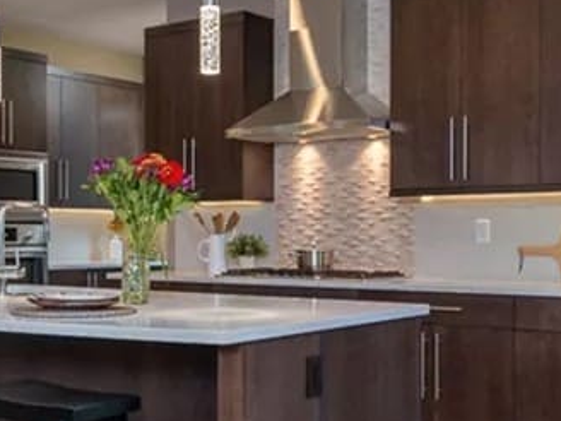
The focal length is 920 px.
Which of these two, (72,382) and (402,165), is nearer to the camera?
(72,382)

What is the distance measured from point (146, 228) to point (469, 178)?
7.19 feet

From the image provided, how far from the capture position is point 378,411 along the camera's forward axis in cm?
284

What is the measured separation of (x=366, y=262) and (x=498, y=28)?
1479 mm

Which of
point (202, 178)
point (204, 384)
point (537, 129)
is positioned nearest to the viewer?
point (204, 384)

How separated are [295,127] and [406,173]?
2.12 ft

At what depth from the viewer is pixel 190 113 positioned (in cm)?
573

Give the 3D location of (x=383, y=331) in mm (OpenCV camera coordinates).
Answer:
(314, 372, 2868)

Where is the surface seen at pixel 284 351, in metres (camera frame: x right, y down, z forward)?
(0.01, 0.37, 2.42)

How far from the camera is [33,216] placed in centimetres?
650

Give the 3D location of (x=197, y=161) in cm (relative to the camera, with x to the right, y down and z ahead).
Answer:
(-52, -30, 569)

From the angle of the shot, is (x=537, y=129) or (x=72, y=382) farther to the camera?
(x=537, y=129)

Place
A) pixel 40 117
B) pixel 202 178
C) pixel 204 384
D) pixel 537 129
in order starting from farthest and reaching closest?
pixel 40 117
pixel 202 178
pixel 537 129
pixel 204 384

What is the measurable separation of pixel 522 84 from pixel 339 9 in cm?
114

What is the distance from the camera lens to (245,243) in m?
5.67

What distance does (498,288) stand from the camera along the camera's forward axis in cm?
433

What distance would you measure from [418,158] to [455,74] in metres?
0.46

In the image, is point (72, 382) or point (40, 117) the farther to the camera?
point (40, 117)

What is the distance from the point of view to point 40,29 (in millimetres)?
7364

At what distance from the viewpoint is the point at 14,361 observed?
301 centimetres

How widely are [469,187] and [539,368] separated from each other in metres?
1.00

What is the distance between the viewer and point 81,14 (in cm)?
690

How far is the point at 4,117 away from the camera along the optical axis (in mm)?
6373
